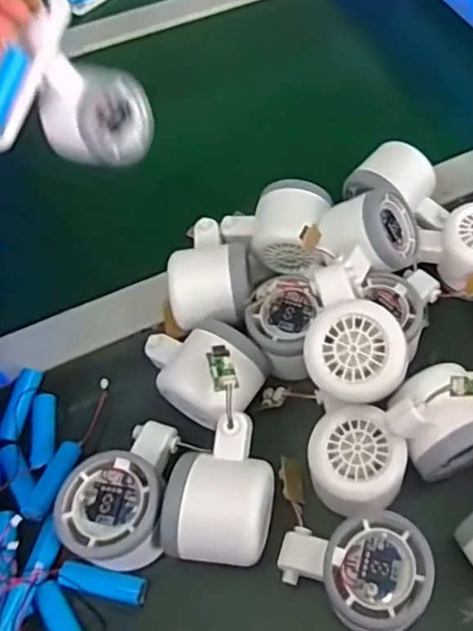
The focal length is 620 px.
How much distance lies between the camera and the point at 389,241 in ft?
1.361

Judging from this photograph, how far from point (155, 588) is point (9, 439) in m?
0.137

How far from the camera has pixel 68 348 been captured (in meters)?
0.495

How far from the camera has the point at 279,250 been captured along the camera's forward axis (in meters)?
0.457

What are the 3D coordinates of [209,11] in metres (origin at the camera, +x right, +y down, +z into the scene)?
(-0.026, -0.339, 0.685)

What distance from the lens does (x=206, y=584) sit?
39.6 centimetres

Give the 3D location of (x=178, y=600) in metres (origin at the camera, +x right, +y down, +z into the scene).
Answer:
(-0.031, 0.170, 0.395)

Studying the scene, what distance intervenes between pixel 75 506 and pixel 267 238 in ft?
0.695

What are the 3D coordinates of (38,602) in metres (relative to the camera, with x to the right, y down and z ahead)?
(-0.109, 0.163, 0.391)

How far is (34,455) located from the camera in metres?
0.439

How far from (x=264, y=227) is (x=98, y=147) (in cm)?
12.6

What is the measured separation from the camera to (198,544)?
0.359 meters

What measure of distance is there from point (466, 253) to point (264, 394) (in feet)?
0.569

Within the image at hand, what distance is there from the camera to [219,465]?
1.229 feet

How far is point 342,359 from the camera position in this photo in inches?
13.71

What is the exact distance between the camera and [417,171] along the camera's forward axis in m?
0.457
